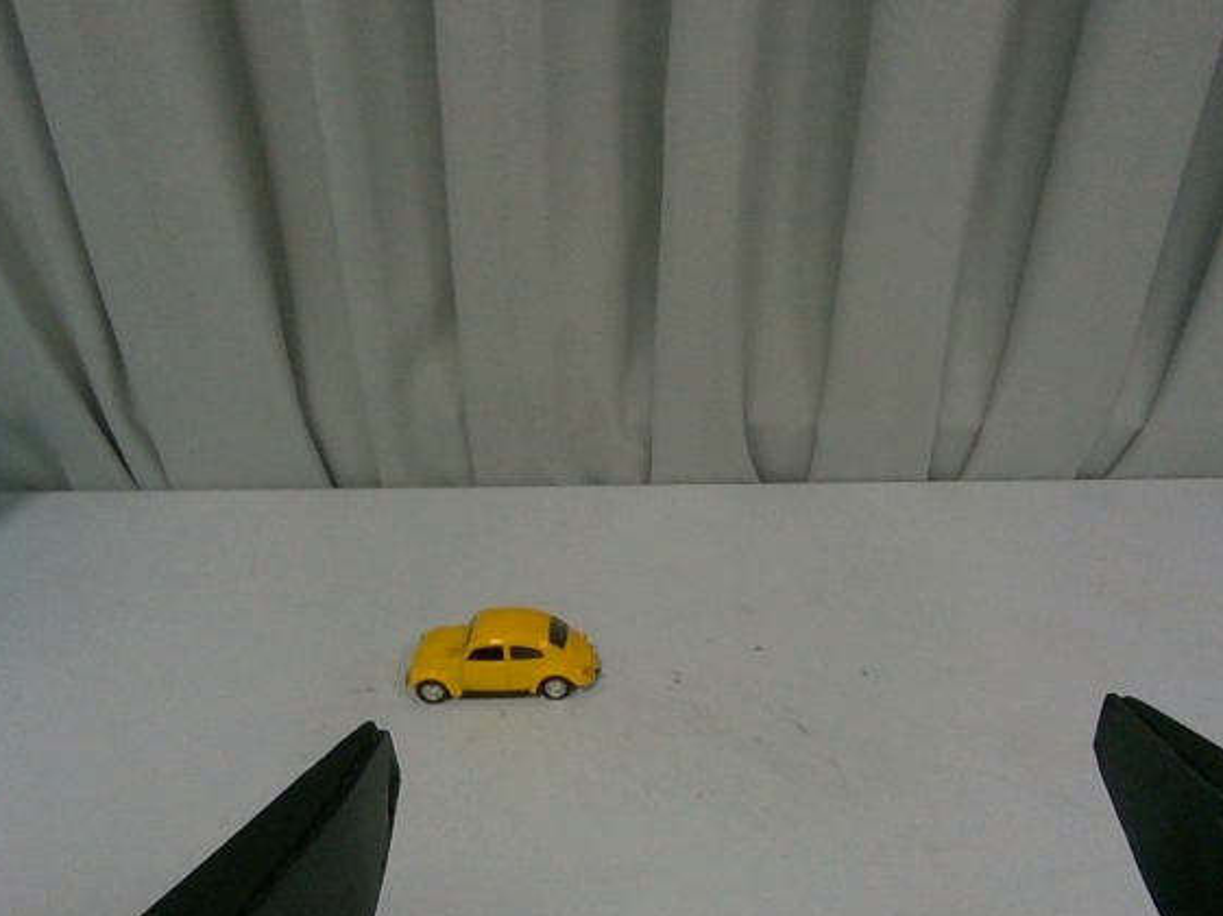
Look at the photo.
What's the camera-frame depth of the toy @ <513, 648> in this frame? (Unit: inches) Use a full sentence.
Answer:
In camera coordinates, the toy @ <513, 648> has a depth of 18 in.
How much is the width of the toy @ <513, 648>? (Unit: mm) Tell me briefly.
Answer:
The width of the toy @ <513, 648> is 46 mm.
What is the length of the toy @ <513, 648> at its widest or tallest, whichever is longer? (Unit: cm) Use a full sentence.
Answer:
In the real world, the longest dimension of the toy @ <513, 648> is about 10 cm.
